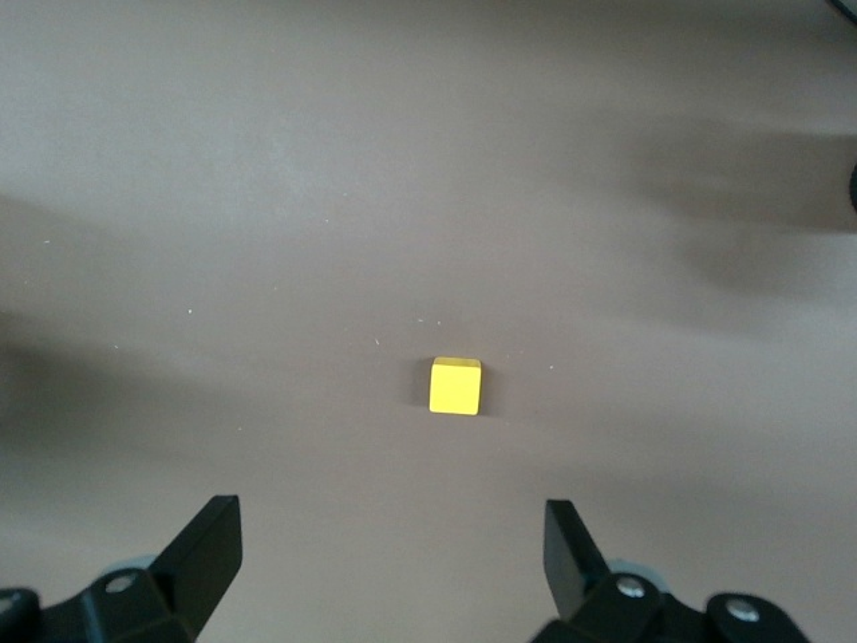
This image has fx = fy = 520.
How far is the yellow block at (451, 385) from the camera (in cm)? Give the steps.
Real size ≈ 4.9 cm
Opposite edges: (430, 384), (479, 387)
Size in pixels = sqrt((479 - 430)^2 + (387 - 384)^2) = 49 px
Depth = focal length * real size / size in pixels = 520 * 4.9 / 49 = 52.0 cm
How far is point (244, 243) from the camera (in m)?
0.575
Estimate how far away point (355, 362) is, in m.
0.579
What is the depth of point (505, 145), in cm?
53.7
